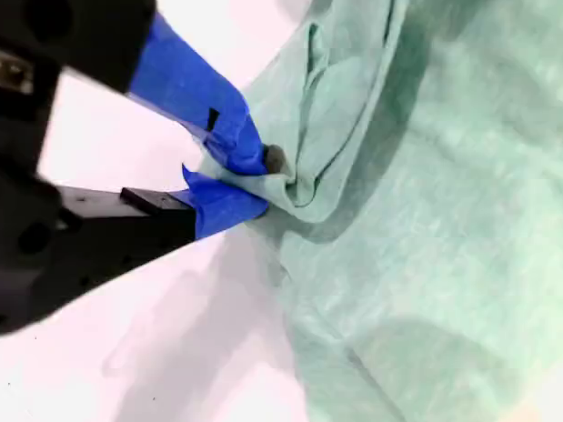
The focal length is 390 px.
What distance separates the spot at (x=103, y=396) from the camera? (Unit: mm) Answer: Close to 218 mm.
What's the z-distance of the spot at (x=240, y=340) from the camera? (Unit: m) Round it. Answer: It's about 0.18 m away.
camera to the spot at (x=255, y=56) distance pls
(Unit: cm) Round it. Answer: That's 23 cm.
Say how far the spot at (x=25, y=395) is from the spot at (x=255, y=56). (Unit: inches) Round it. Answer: Roughly 10 in in a straight line.
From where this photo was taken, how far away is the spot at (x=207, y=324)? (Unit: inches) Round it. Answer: Somewhere near 8 in.
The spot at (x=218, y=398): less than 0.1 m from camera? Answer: no
